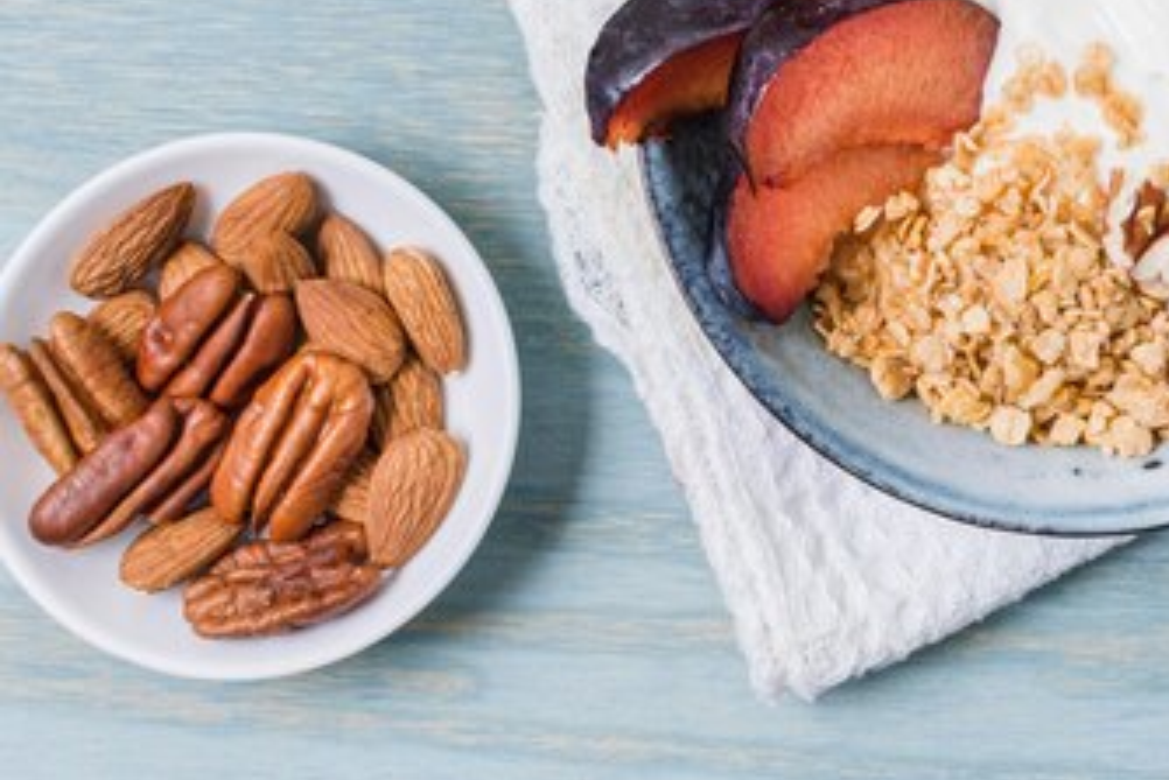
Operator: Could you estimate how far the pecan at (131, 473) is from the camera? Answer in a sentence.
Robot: The camera is separated from the pecan at (131, 473) by 0.704 m.
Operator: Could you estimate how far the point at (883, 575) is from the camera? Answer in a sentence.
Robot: The camera is separated from the point at (883, 575) by 0.709 m.
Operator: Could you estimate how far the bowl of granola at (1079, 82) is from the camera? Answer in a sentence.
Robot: The camera is separated from the bowl of granola at (1079, 82) by 0.660 m.
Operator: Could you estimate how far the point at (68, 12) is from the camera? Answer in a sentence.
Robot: The camera is separated from the point at (68, 12) by 0.734 m.
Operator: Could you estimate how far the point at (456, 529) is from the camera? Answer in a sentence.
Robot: The camera is separated from the point at (456, 529) by 0.702 m.
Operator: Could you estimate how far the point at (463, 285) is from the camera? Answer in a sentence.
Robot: The camera is separated from the point at (463, 285) by 0.709 m.
